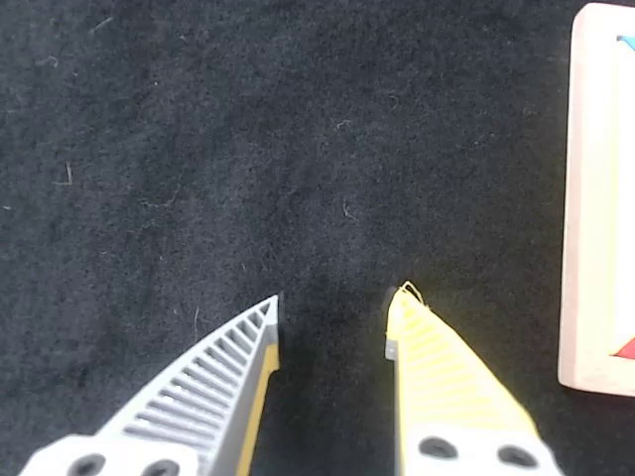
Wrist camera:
What depth would a depth sensor at the camera report for the surface at <145, 99>? Reply in plain English.
=> About 154mm.
How far is the surface at <462, 352> from me, looking through this camera? Reply in plain English.
=> I'd estimate 101mm.
At what distance from the camera does the surface at <385, 437> appear? Reply in plain English.
=> Approximately 134mm.
Find the distance between the surface at <494, 277> and the camera. Reply in plain English.
=> 138mm or so.
Quick sanity check: the surface at <292, 60> more than 340mm out from the camera? Yes or no?
=> no
